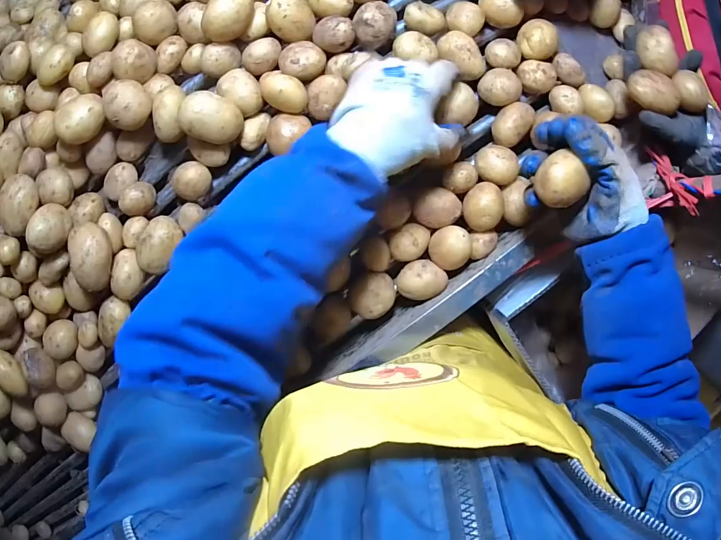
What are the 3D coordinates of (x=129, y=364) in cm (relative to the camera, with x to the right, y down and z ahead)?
(-15.9, 6.5, 23.6)

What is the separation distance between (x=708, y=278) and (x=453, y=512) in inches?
26.69

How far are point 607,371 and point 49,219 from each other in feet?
1.890

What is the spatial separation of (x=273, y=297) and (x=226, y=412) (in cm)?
8.2

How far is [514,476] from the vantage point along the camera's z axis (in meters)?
0.144

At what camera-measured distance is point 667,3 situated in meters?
0.332

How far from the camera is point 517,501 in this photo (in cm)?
13.3

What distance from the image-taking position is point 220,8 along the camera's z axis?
0.336 metres

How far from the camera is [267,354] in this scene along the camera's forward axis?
257 millimetres

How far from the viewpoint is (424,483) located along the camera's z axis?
0.478 feet

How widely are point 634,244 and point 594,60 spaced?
0.320 metres

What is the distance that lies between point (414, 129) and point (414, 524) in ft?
0.885

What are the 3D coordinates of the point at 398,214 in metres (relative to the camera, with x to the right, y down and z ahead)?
(0.038, -0.057, 0.406)

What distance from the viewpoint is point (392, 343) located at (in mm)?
413

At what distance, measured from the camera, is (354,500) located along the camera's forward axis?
5.65 inches

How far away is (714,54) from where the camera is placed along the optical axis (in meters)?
0.299

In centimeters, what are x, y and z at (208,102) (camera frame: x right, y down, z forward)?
(-14.8, -16.2, 34.5)

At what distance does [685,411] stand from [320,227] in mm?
343
